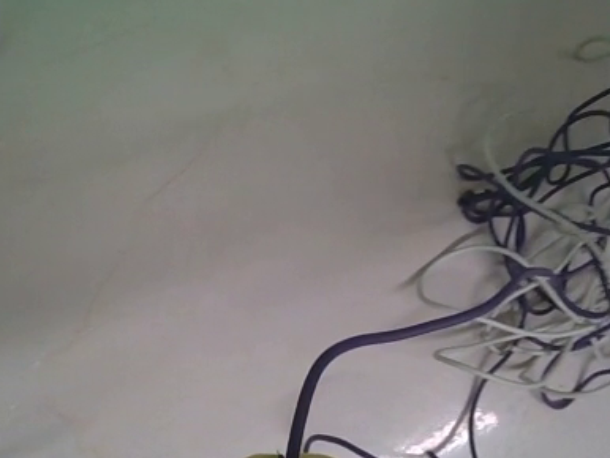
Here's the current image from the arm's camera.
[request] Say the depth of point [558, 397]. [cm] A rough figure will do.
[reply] Roughly 23 centimetres from the viewpoint.
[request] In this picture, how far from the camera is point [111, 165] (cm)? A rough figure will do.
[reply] Looks like 18 centimetres.
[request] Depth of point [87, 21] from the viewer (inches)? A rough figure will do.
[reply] It's about 7 inches away.
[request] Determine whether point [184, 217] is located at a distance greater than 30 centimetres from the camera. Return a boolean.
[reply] false
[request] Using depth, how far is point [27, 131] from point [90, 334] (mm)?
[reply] It comes to 60 millimetres.
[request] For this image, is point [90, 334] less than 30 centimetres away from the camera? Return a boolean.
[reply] true
